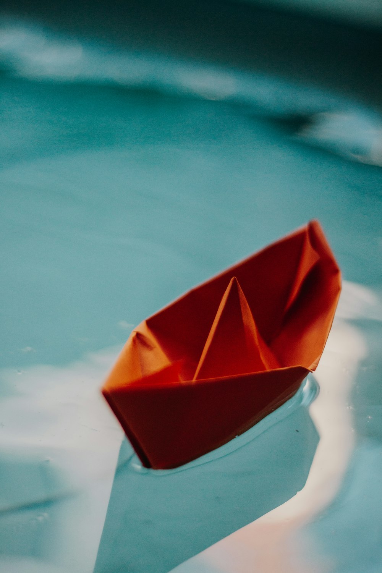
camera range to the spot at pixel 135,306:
49.3 cm
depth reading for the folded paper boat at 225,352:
36.6 cm
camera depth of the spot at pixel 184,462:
37.7 cm
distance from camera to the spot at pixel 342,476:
38.1 cm
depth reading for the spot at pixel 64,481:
37.6 cm
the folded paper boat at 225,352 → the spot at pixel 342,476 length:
8.1 cm
